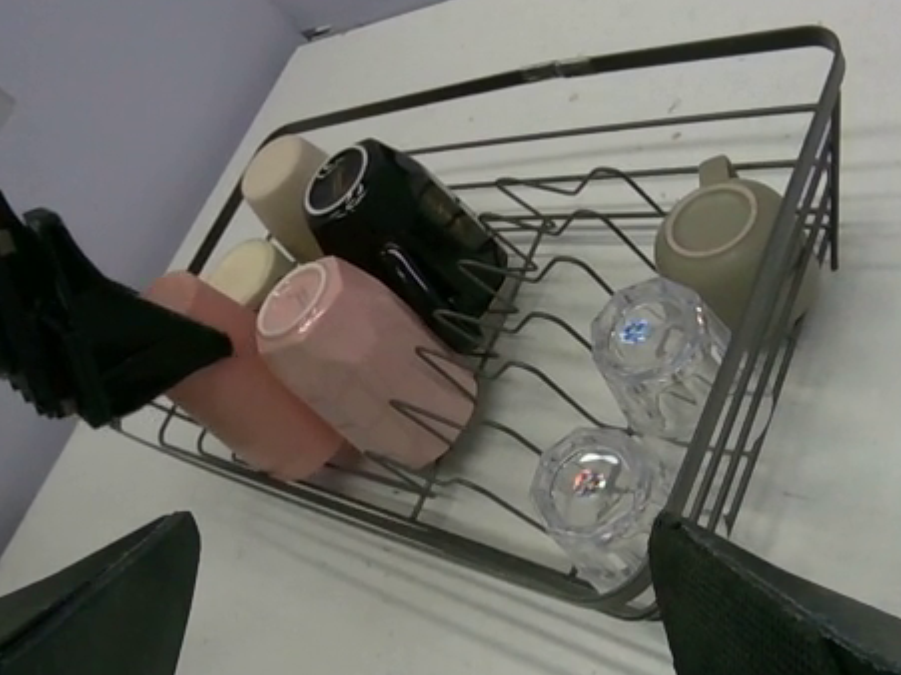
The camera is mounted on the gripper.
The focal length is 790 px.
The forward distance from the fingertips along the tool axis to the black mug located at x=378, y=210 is 0.265 m.
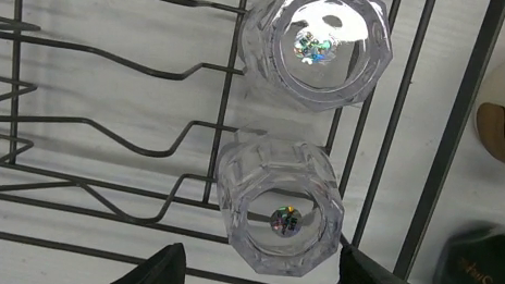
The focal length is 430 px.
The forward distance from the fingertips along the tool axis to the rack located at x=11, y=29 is 0.131 m.
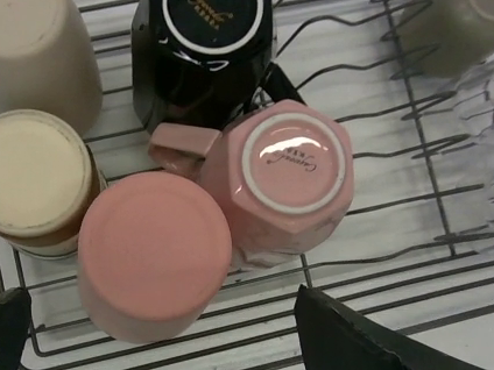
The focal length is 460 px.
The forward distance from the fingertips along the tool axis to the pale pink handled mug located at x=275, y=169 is 0.084 m.
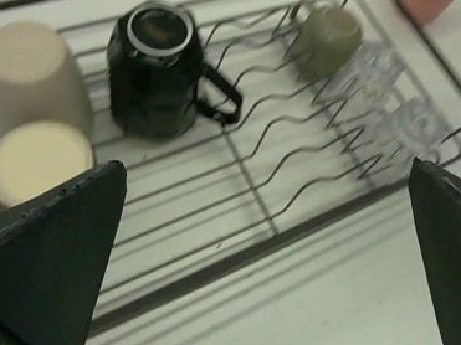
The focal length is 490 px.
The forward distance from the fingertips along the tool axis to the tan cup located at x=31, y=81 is 0.150 m.
